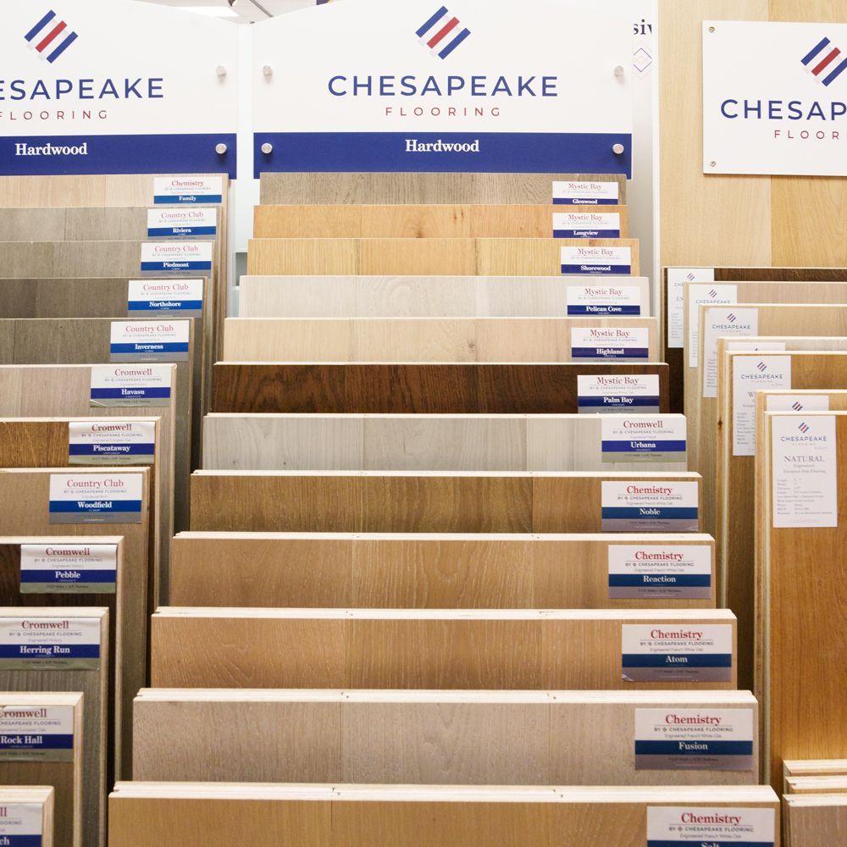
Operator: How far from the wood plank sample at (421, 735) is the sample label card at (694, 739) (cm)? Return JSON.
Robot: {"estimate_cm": 25.7}
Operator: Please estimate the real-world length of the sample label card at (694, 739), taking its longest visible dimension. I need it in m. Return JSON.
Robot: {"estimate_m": 0.110}
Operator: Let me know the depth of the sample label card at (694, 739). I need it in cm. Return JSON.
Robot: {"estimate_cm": 131.2}
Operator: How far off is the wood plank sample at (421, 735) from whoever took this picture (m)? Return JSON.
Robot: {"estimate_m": 1.314}
